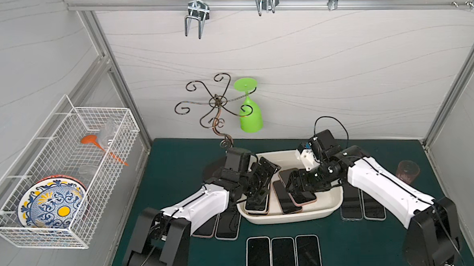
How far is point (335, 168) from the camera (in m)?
0.670
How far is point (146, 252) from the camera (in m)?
0.511
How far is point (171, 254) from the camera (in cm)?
49.3
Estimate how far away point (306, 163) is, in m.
0.835
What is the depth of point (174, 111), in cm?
87.2
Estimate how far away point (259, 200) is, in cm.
88.7
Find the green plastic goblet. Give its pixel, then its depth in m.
(251, 120), 1.015 m
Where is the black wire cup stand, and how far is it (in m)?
(211, 118), 0.843 m
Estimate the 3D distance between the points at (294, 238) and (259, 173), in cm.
25.4
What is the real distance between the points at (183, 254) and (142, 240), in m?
0.073
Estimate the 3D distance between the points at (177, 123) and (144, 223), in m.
0.750
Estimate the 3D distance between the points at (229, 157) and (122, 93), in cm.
57.1
